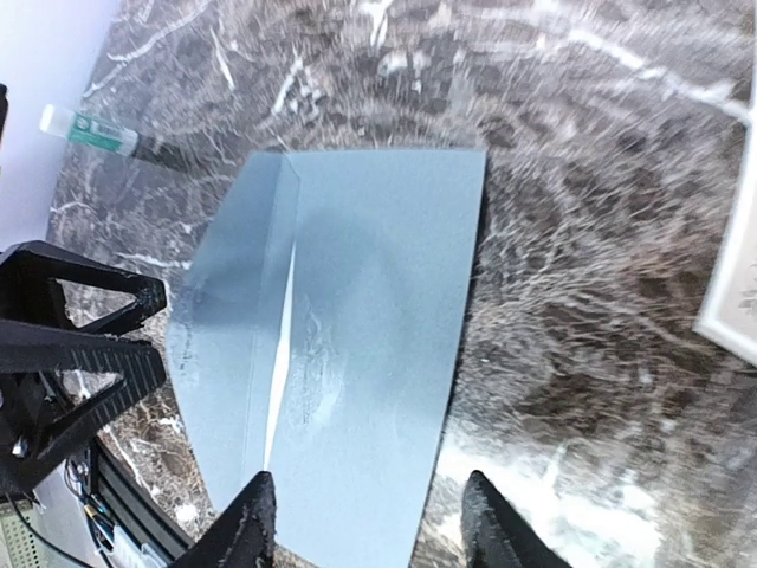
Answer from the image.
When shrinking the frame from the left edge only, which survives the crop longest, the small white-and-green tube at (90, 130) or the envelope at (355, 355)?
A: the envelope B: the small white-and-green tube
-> A
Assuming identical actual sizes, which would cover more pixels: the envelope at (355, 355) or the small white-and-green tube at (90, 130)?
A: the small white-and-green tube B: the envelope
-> B
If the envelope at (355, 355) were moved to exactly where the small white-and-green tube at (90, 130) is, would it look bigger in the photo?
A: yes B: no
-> B
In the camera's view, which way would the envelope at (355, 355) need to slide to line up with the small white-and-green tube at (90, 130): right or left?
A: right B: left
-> B
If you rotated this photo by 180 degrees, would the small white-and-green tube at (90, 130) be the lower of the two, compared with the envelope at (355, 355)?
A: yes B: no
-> A
